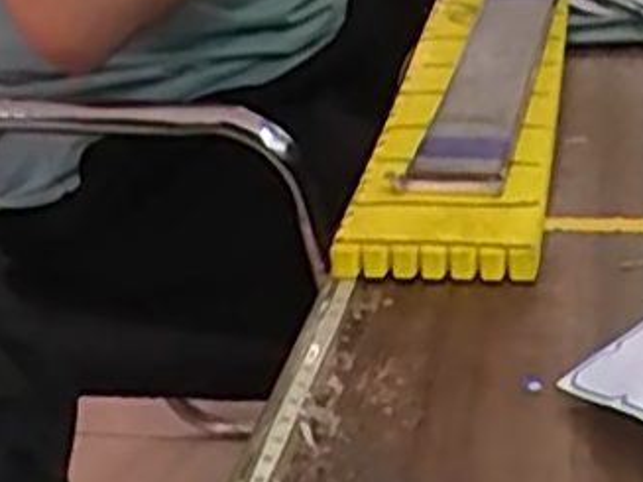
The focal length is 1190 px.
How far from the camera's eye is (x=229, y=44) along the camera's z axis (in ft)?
2.974

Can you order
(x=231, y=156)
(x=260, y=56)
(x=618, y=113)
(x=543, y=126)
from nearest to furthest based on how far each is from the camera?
(x=543, y=126) → (x=618, y=113) → (x=231, y=156) → (x=260, y=56)

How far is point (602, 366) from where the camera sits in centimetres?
37.6

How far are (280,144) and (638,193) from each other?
301 millimetres

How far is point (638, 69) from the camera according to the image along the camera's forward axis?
0.663m

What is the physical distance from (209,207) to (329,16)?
24.4cm

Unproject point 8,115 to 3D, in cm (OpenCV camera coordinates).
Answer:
(-21.5, -8.6, 84.9)

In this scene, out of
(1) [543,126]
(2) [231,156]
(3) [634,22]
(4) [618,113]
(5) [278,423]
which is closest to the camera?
(5) [278,423]

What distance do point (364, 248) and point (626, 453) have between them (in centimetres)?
15.4

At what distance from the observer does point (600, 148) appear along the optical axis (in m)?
0.568

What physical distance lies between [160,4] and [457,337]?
44.4 centimetres

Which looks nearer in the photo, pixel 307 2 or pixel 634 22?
pixel 634 22

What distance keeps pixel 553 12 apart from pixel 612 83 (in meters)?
0.061

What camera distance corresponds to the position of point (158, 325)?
35.90 inches

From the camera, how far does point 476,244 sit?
455 millimetres

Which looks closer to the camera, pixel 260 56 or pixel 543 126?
pixel 543 126

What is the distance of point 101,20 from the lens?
0.783m

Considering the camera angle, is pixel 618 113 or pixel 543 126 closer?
pixel 543 126

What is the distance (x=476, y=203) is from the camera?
0.487 m

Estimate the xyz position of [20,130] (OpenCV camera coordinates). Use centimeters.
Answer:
(-21.0, -7.6, 85.9)

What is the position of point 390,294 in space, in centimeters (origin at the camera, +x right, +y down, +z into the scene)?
(2.6, 2.0, 45.7)

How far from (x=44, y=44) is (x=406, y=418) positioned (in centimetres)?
47.3

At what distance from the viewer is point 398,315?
44.8 cm
